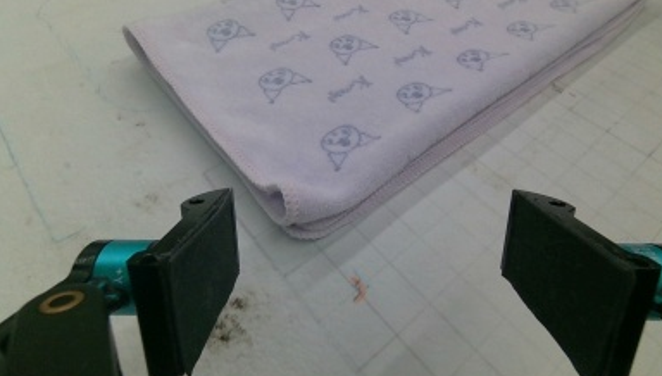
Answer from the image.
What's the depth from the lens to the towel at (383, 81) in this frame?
21.4 cm

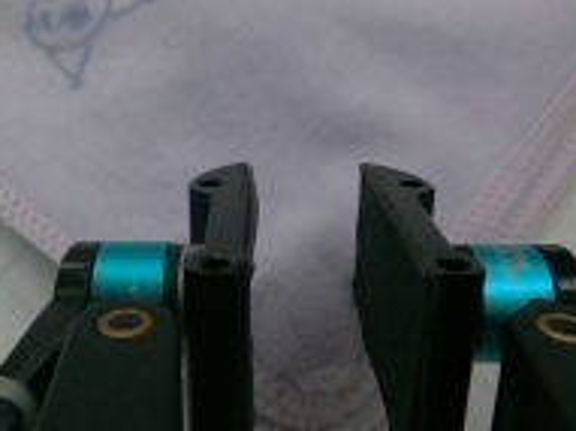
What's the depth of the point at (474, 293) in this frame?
7.5 cm

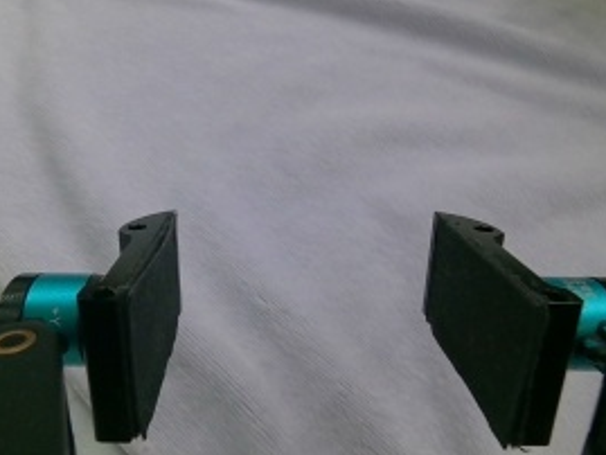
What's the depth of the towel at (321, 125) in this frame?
22.7 cm

